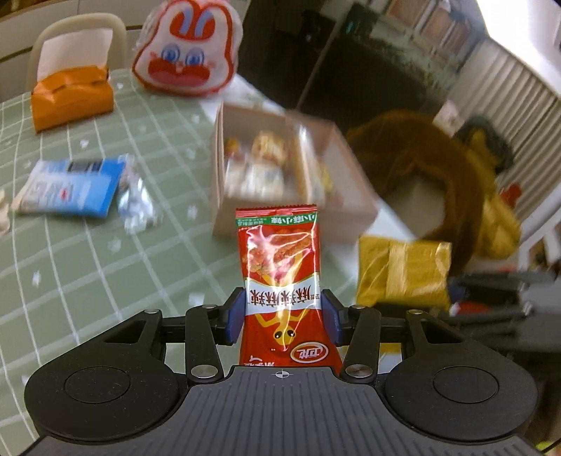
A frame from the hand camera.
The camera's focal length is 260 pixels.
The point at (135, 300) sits 21 cm from the camera.
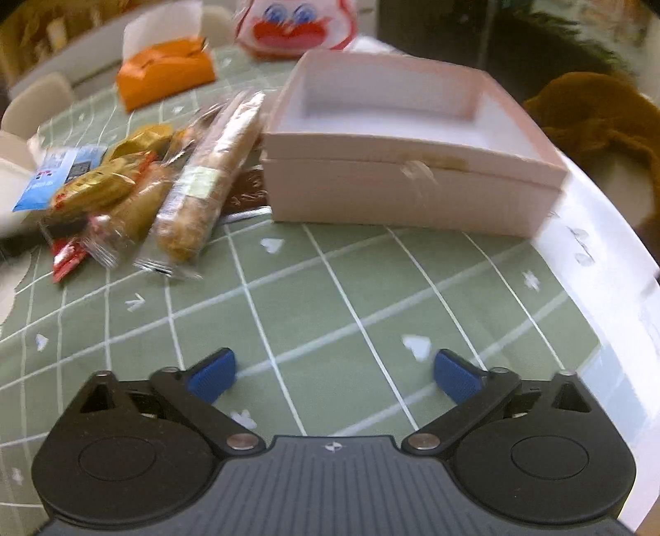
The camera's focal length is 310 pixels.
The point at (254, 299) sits 17 cm from the camera.
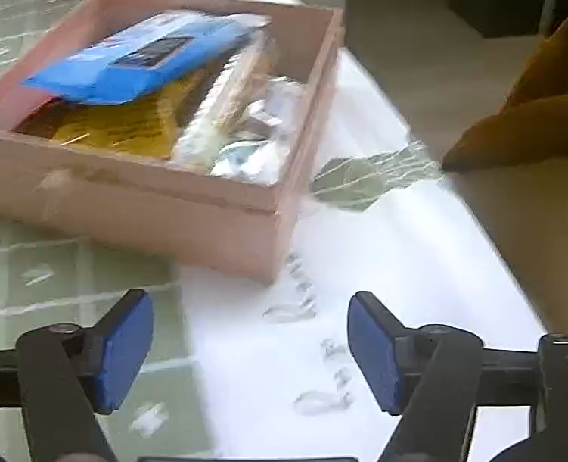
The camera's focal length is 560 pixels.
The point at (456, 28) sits 219 cm from the camera.
